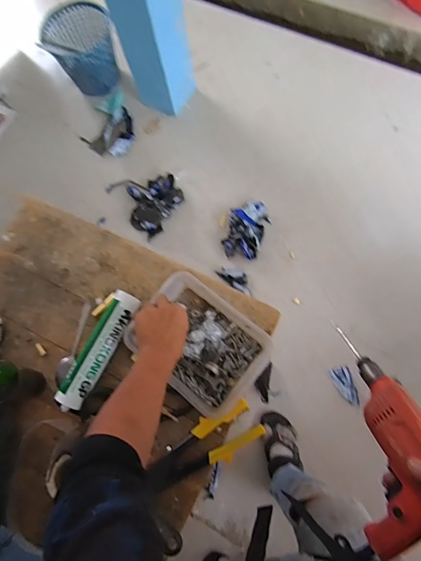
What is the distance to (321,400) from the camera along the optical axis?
1309 mm

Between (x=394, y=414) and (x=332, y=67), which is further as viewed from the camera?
(x=332, y=67)

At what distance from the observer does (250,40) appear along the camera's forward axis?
153.4 centimetres

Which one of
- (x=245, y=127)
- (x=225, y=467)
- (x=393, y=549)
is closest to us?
(x=393, y=549)

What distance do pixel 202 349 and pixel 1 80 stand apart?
1815 mm

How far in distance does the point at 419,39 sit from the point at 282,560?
6.737 feet

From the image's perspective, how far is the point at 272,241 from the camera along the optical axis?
4.749 feet

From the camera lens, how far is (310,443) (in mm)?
1252

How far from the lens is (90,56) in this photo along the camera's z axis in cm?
156.0

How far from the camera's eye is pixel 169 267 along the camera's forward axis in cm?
73.9

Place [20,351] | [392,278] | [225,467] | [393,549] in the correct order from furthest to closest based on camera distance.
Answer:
1. [392,278]
2. [225,467]
3. [20,351]
4. [393,549]

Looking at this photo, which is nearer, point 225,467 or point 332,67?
point 225,467

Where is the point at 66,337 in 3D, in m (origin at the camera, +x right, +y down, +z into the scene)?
(-0.277, 0.109, 0.717)

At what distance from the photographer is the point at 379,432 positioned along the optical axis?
1.695 ft

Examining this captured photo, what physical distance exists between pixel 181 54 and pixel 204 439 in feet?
4.539

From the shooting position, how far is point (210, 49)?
60.64 inches

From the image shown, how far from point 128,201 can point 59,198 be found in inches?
12.87

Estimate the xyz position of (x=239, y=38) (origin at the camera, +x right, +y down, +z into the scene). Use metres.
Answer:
(0.118, -0.994, 1.529)

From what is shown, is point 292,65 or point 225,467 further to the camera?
point 292,65

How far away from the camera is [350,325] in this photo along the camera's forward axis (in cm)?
132.4

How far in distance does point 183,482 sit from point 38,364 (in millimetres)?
347

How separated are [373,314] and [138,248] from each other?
95.3 cm

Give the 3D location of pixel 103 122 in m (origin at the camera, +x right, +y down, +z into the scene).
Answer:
(-0.476, -0.707, 1.663)
